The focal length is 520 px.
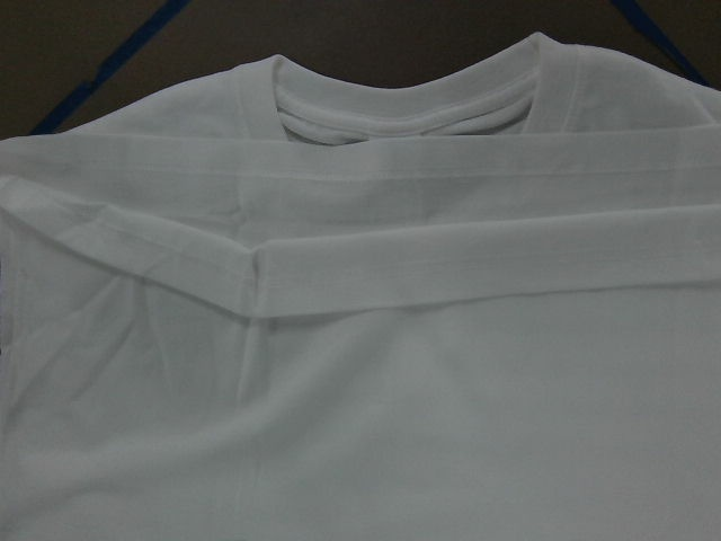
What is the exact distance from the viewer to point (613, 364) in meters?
0.289

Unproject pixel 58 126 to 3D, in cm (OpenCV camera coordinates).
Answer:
(-18.7, -8.7, 32.0)

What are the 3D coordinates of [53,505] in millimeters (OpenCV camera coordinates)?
(-192, 147, 323)

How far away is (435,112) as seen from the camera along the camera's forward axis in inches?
11.54

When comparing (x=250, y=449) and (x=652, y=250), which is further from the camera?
(x=250, y=449)

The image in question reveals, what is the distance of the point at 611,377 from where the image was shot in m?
0.289

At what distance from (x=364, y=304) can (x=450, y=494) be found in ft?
0.385

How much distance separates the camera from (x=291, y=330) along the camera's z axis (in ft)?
1.007

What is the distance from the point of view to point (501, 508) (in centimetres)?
29.1

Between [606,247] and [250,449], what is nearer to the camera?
[606,247]

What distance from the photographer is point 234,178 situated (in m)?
0.306

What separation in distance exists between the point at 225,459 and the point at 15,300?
166mm

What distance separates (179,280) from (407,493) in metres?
0.182

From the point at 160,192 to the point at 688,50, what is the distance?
311mm

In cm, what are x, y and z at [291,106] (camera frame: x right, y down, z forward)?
(-4.1, -9.5, 30.5)

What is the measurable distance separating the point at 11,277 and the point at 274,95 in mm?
201

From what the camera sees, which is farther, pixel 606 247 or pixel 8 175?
pixel 8 175

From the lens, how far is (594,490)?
0.940ft

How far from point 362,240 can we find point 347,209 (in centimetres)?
2.0

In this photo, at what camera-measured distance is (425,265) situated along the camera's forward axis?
0.972ft

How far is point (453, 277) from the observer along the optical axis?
29.5cm
